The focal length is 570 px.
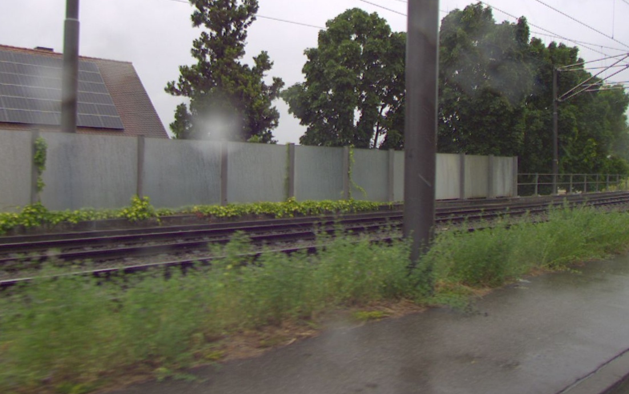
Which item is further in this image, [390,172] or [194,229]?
[390,172]

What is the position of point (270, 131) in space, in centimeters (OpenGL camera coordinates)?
(-207, 292, -2621)

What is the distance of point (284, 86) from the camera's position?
2705 cm

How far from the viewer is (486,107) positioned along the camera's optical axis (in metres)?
27.3

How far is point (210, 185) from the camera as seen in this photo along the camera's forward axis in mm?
14271

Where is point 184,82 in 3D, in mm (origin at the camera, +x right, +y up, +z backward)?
(-6485, 5487, -27555)

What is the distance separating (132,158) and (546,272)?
8.70 m

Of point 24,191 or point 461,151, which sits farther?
point 461,151

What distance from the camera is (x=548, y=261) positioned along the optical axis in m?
8.41

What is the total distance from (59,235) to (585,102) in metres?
42.2

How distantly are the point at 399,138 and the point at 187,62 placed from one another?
33.3ft

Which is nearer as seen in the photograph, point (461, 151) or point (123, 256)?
point (123, 256)

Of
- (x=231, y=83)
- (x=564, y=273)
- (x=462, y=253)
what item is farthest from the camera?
(x=231, y=83)

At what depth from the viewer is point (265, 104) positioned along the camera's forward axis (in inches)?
985

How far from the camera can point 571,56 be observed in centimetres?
3597

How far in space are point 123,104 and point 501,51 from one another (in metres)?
18.8

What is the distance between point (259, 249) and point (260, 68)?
1842 centimetres

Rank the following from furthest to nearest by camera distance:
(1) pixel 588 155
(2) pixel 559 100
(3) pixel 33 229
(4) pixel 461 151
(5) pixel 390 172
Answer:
1. (1) pixel 588 155
2. (2) pixel 559 100
3. (4) pixel 461 151
4. (5) pixel 390 172
5. (3) pixel 33 229

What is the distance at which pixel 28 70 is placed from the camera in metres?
26.6

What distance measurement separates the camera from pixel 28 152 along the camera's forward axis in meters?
10.8

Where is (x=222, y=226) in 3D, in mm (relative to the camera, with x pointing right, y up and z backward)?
(-2203, -679, -13393)

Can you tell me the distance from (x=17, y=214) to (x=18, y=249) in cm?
203

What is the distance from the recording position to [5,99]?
24.4 metres
